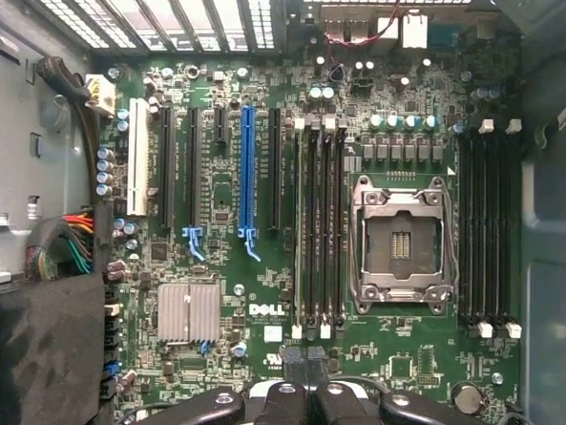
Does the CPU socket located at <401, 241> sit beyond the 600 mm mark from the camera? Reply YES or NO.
NO.
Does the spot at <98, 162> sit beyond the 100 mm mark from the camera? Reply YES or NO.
YES.
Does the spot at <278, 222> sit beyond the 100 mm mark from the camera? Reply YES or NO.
YES.
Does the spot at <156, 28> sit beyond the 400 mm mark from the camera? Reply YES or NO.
NO.
